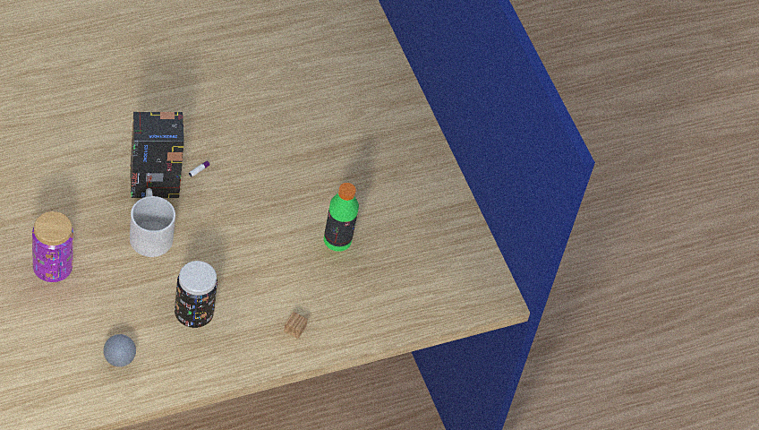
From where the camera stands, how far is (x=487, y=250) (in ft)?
12.990

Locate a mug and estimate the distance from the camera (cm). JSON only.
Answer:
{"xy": [152, 226], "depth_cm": 389.0}

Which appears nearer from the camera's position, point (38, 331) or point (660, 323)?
point (38, 331)

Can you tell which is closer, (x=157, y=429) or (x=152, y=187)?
(x=152, y=187)

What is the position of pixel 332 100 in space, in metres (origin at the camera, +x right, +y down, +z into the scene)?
(-0.091, -0.220, 4.120)

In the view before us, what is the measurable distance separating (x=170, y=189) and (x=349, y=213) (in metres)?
0.344

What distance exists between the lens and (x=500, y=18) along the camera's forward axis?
3707mm

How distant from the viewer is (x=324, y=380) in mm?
4529

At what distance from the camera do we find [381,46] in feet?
13.833

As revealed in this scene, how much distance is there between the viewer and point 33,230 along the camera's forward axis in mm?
3721

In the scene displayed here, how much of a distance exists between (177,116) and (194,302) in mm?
355

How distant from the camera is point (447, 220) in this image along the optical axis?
13.082 feet

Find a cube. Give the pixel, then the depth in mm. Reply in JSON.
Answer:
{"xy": [295, 325], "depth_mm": 3773}

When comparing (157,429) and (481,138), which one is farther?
(157,429)

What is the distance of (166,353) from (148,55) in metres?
0.675

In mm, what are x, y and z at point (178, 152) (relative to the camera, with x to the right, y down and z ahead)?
(-360, -112, 3826)

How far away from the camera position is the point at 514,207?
384.7cm

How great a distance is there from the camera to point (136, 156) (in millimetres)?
3823

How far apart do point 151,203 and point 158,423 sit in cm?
72.5
